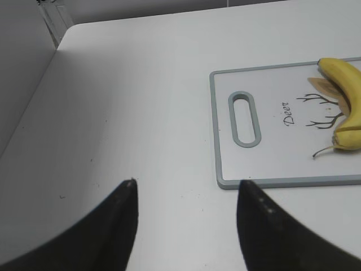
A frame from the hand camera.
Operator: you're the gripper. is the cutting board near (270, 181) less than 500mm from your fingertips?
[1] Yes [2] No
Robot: 1
